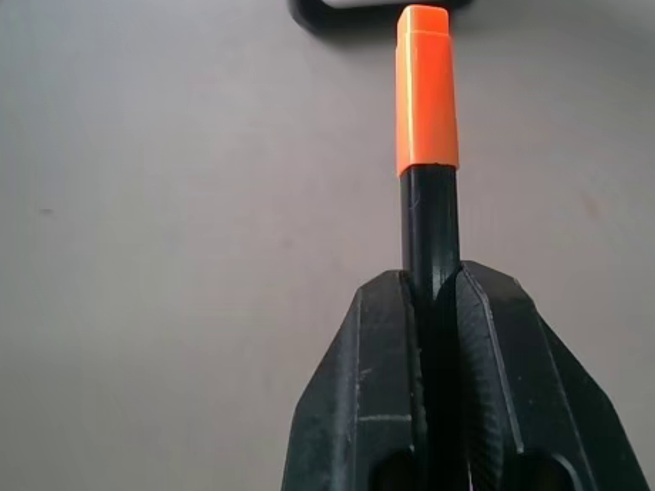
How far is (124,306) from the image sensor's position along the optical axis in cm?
13.1

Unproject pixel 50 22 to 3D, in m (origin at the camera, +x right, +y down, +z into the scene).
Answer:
(-0.086, -0.070, 0.179)

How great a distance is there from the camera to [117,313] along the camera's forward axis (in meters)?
0.130

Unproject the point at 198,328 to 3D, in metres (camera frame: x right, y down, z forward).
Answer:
(-0.029, 0.019, 0.130)

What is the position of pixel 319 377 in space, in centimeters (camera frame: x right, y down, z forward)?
(-0.1, 1.7, 7.1)

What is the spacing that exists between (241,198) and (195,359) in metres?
0.045

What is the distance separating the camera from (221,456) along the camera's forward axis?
11.5 centimetres

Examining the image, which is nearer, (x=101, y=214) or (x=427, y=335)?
(x=427, y=335)

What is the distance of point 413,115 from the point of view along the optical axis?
99 mm

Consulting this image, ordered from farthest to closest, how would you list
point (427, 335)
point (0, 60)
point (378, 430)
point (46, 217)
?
point (0, 60), point (46, 217), point (427, 335), point (378, 430)

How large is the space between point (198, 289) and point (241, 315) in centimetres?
1.2

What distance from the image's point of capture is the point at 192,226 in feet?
0.472

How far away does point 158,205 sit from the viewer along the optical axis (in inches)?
5.76

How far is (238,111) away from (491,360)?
0.397ft

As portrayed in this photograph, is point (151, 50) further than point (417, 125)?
Yes

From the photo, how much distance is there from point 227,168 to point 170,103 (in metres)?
0.029

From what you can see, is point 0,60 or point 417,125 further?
point 0,60

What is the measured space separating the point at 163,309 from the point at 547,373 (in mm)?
93

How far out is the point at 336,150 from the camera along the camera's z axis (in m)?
0.160

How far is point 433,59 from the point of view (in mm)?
102

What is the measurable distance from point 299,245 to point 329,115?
1.81 inches

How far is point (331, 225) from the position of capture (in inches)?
5.79

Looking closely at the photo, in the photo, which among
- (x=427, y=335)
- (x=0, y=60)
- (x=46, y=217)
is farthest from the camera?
(x=0, y=60)
